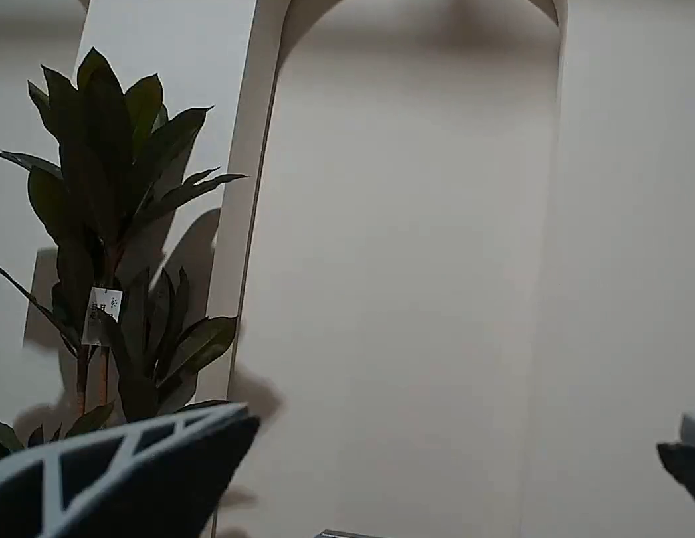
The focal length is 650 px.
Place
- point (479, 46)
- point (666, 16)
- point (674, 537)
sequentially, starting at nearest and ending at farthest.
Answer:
1. point (674, 537)
2. point (666, 16)
3. point (479, 46)

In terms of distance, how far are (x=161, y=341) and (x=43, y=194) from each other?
40.9cm

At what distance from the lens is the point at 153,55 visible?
1713 mm

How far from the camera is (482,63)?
170.8cm

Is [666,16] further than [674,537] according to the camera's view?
Yes

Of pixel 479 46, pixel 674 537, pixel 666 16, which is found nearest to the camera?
pixel 674 537

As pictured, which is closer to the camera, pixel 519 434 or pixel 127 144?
pixel 127 144

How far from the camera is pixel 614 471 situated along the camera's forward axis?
1360mm

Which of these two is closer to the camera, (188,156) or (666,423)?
(666,423)

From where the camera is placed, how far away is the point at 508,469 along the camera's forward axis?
1.582 meters

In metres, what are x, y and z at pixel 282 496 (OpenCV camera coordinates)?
(-0.177, 0.593, 1.720)

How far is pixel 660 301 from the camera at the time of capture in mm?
1364

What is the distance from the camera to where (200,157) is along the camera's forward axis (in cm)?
164.8

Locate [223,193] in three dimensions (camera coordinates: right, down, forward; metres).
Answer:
(-0.309, -0.181, 1.629)

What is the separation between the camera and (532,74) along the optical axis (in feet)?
5.480

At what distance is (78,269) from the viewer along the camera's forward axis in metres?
1.441

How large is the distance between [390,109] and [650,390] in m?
0.990

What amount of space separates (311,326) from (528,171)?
27.67 inches

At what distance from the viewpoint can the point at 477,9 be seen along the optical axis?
1.728 meters

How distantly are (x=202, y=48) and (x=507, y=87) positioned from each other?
80.2 cm

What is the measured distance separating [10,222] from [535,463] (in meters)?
1.616

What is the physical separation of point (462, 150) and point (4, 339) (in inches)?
55.06

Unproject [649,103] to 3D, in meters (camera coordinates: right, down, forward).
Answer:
(0.698, -0.388, 1.409)
